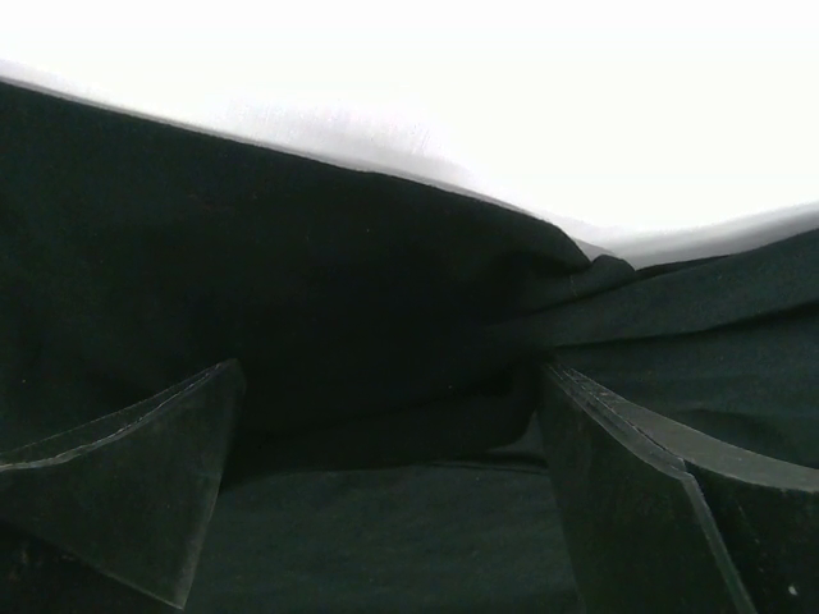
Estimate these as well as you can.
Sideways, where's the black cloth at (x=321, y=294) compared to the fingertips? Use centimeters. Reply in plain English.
Compared with the fingertips, the black cloth at (x=321, y=294) sits off to the side by 2 centimeters to the left.

